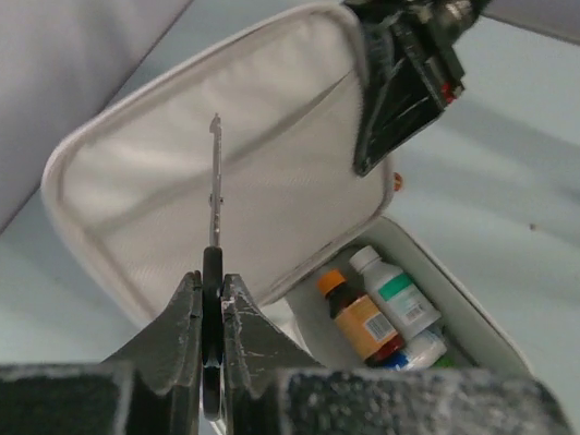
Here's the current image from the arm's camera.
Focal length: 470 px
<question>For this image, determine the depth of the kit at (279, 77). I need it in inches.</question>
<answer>12.7 in</answer>
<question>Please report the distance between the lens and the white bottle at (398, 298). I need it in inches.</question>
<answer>18.1 in</answer>
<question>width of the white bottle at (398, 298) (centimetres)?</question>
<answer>4.2 cm</answer>
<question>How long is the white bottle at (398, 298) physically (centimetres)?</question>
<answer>9.8 cm</answer>
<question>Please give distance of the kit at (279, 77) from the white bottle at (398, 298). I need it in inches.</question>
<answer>10.1 in</answer>
